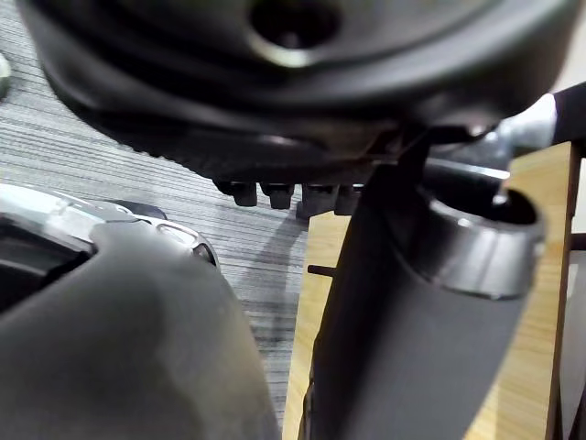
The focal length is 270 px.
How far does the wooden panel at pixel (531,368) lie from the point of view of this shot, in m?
0.192
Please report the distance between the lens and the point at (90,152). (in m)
0.553
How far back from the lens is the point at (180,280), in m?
0.112
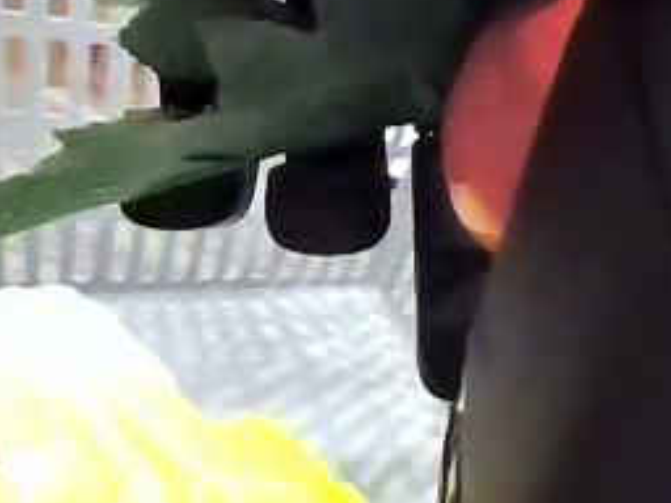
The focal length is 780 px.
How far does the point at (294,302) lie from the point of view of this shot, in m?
0.367
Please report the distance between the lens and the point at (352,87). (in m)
0.102
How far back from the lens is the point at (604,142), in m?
0.052
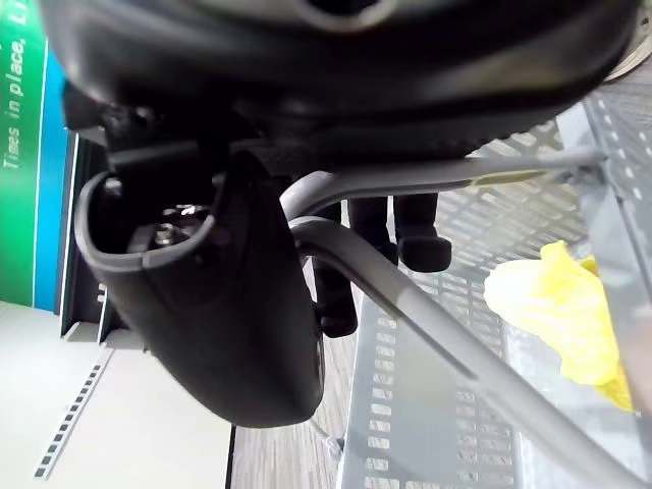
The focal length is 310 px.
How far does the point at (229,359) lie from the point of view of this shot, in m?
0.063
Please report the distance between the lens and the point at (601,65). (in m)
0.056
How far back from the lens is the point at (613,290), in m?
0.150
